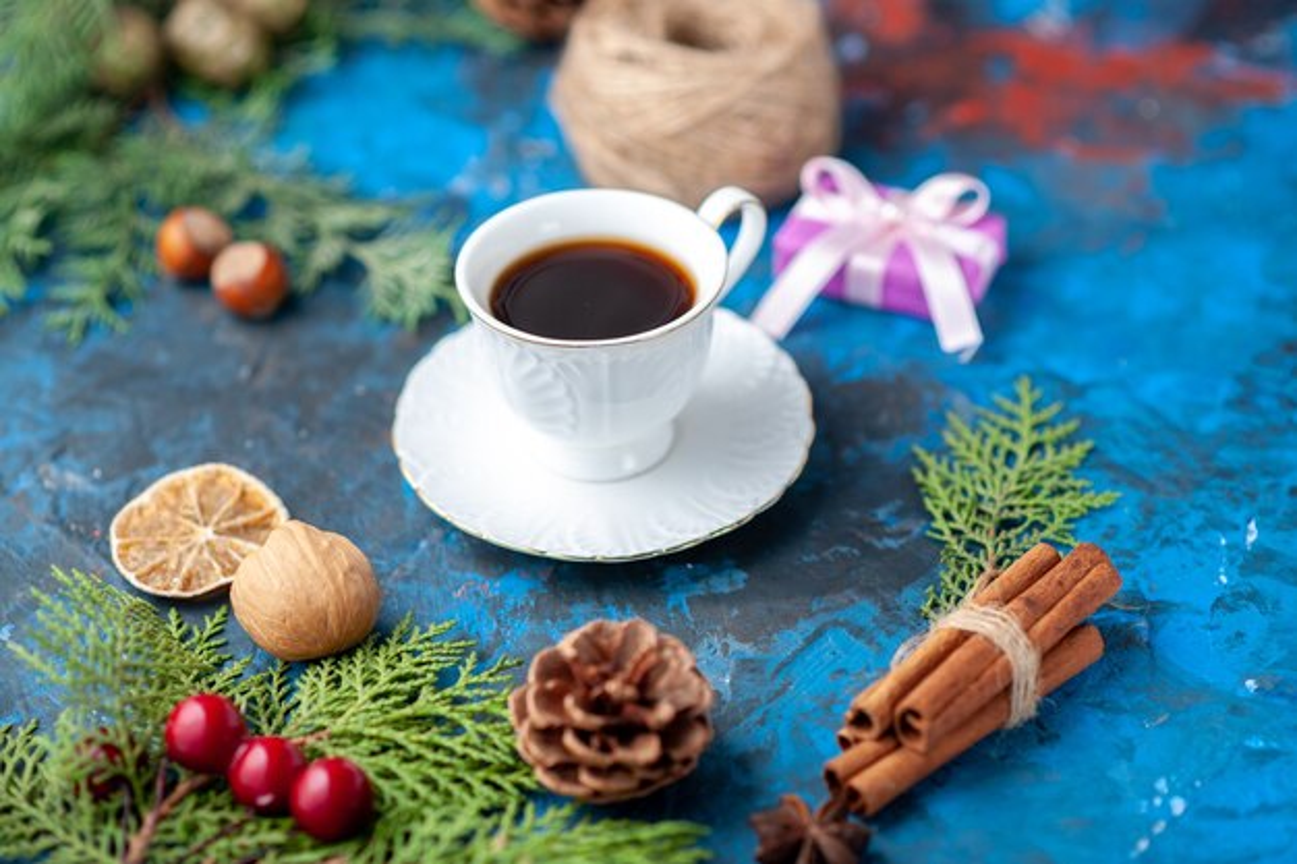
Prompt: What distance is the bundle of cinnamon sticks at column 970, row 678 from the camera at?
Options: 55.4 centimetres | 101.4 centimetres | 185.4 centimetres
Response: 55.4 centimetres

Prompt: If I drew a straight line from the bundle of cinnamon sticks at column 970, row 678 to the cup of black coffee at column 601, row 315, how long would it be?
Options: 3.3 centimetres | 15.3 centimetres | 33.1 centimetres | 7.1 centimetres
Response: 15.3 centimetres

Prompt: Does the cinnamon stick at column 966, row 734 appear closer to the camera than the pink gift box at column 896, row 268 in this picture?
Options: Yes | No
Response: Yes

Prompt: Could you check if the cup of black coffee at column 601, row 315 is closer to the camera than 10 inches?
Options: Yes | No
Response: No

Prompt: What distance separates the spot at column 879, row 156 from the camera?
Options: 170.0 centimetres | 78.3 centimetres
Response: 78.3 centimetres

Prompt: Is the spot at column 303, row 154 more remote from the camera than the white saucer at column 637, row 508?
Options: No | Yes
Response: Yes

